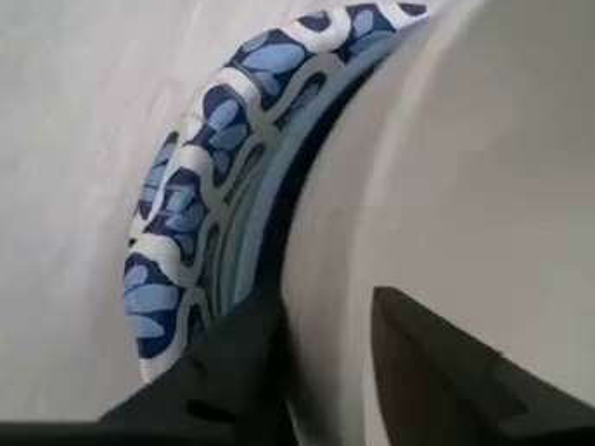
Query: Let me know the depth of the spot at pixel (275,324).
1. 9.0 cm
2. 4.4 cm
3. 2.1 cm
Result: 1.
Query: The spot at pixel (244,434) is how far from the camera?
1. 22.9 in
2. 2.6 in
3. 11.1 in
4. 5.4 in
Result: 2.
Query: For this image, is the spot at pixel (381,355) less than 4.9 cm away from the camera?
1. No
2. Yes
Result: 1.
